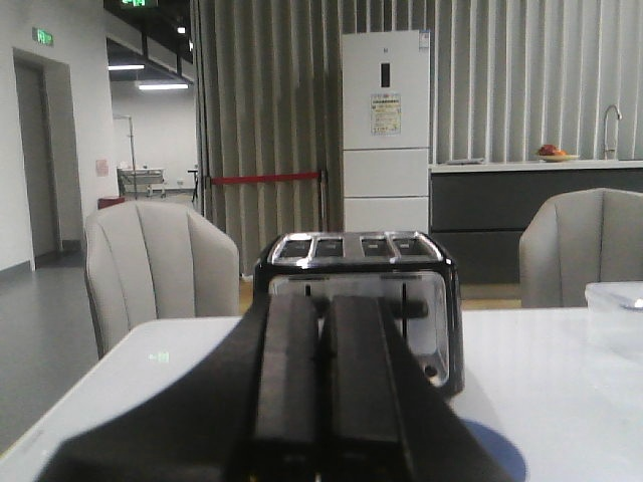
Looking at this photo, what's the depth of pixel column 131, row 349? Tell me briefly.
Looks like 792 mm.
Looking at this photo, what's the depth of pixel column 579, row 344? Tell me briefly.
Looks like 772 mm.
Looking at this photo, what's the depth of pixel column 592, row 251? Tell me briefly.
Looks like 1669 mm.
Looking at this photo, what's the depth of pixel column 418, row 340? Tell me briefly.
Looks like 587 mm.
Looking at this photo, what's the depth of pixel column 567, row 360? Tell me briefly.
Looks like 716 mm.
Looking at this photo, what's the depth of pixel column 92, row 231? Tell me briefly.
Looks like 1392 mm.
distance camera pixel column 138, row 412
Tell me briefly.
Roughly 71 mm from the viewpoint.
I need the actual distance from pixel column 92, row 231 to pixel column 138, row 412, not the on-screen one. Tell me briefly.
I get 1458 mm.
